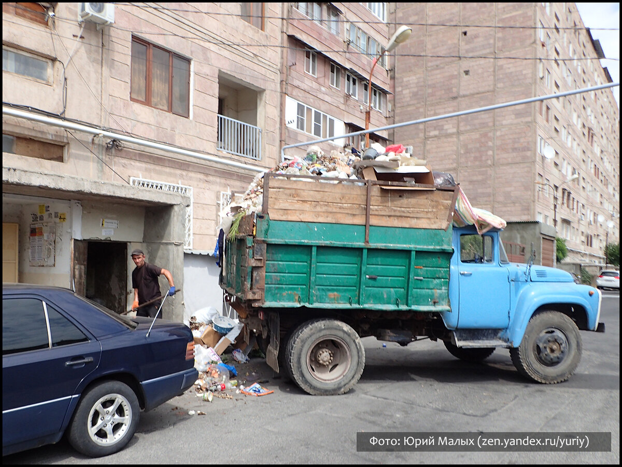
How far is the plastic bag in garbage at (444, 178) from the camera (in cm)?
682.8
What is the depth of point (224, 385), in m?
6.344
